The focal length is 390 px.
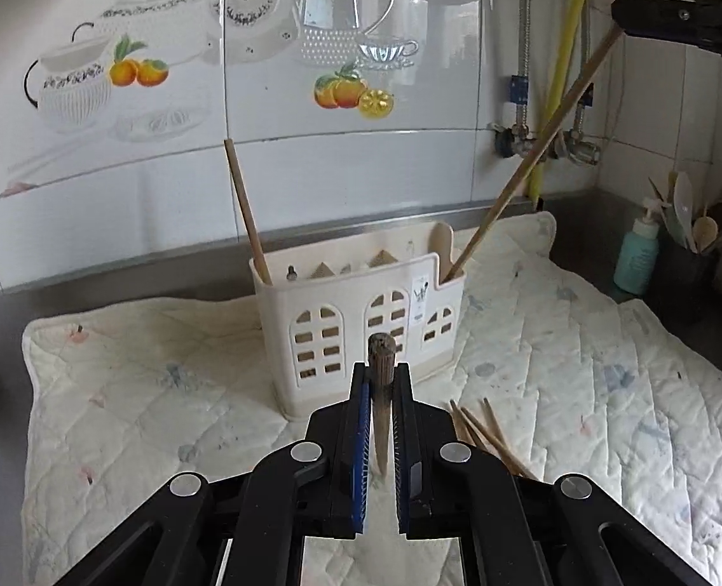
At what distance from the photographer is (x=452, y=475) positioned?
0.235 feet

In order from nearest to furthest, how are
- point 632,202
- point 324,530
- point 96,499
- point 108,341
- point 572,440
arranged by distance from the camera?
1. point 324,530
2. point 96,499
3. point 572,440
4. point 108,341
5. point 632,202

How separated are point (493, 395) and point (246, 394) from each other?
249mm

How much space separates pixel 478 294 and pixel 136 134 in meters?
0.483

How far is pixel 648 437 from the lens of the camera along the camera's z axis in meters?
0.289

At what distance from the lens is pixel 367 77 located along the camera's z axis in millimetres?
411

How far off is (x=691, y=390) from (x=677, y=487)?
154 millimetres

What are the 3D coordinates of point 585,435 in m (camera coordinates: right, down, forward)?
(0.210, 0.138, 0.309)

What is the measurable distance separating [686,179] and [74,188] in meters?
0.849

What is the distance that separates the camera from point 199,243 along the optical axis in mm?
428

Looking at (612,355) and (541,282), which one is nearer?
(612,355)

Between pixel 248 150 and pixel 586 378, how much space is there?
45.4cm

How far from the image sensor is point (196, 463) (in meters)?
0.298

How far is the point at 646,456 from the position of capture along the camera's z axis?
0.271 metres

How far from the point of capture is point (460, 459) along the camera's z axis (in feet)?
0.243

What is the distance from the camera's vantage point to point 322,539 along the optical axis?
24.4 cm

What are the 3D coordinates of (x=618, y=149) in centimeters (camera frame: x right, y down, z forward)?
(48.1, -26.7, 58.4)

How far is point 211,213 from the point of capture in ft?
1.374

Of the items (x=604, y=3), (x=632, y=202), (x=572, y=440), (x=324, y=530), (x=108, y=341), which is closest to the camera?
(x=324, y=530)

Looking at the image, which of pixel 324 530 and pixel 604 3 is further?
pixel 604 3

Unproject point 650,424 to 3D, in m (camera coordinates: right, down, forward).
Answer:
(0.291, 0.139, 0.302)

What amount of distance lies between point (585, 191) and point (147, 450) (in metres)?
0.783
